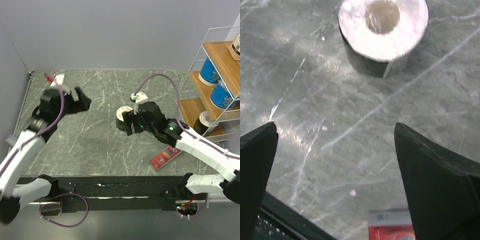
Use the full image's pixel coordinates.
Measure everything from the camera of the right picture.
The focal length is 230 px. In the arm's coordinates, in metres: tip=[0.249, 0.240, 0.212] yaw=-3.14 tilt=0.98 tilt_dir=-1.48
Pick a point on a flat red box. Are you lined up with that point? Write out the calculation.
Flat red box: pixel (393, 228)
Going straight down, the gripper lands at: (357, 125)
Gap right in the picture ≈ 0.051 m
Gap up in the picture ≈ -0.133 m
Picture right, in the arm's axes = (cos(yaw), sin(yaw)) = (cos(-3.14), sin(-3.14)) = (-1.000, -0.002)
Picture up, in the arm's axes = (-sin(yaw), cos(yaw)) = (0.002, -1.000)
Move = gap right * picture right + gap up * picture up = 0.051 * (-1.000, -0.002) + (-0.133) * (0.002, -1.000) = (-0.051, 0.133) m
Target = tip + move = (0.249, 0.240) + (-0.051, 0.133) = (0.198, 0.373) m
Length of the move = sqrt((-0.051)^2 + 0.133^2) = 0.142 m
Lined up (within 0.02 m)? 0.142 >= 0.02, so no
